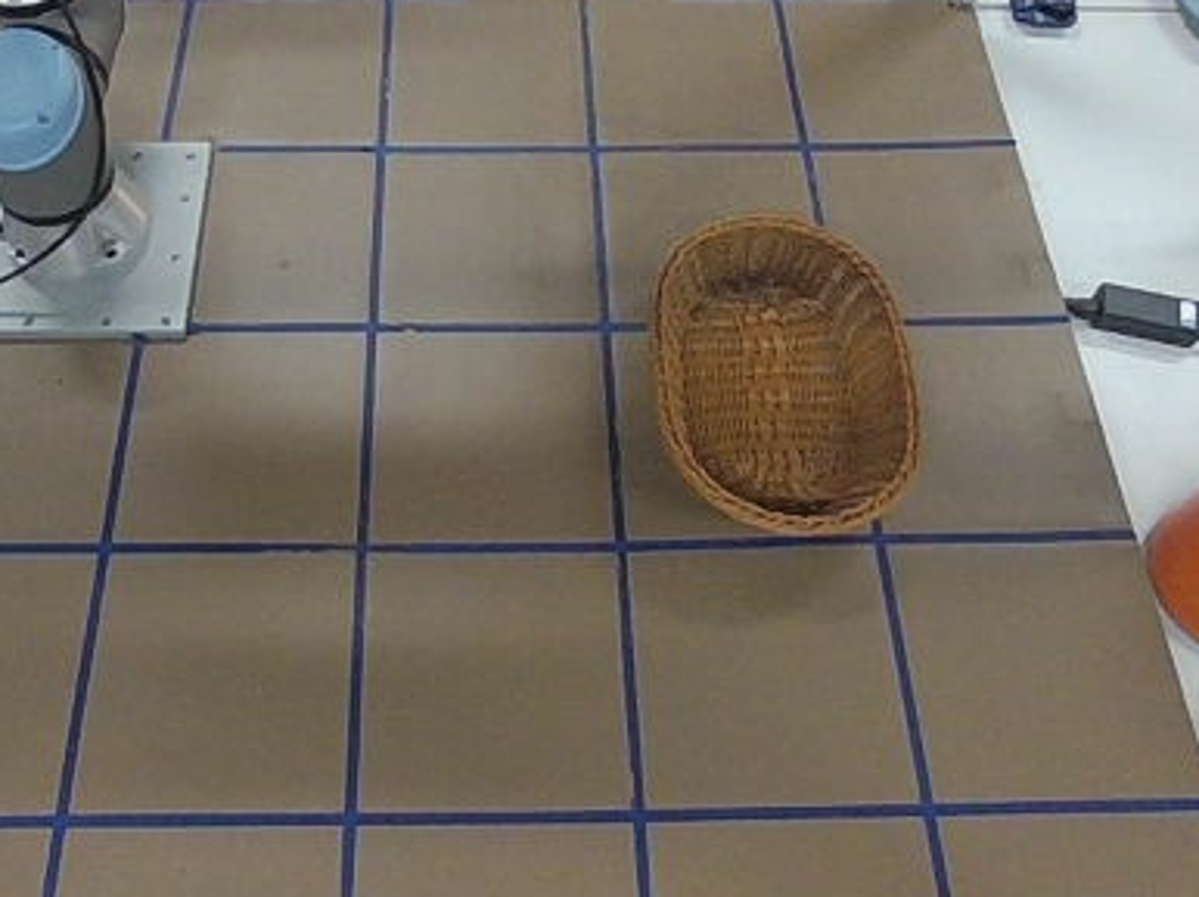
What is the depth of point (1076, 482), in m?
1.088
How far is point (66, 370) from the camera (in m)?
1.159
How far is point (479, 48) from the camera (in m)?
1.385
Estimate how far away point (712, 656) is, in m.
1.011
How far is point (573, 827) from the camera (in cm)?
94.5
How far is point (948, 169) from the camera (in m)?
1.276
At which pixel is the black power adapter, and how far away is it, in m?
(1110, 305), 1.261 m
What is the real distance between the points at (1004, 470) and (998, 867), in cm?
36.1
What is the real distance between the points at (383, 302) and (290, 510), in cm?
24.7
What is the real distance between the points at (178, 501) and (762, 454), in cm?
55.6
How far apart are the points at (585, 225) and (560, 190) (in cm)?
5.2
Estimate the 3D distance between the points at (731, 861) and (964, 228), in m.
0.711
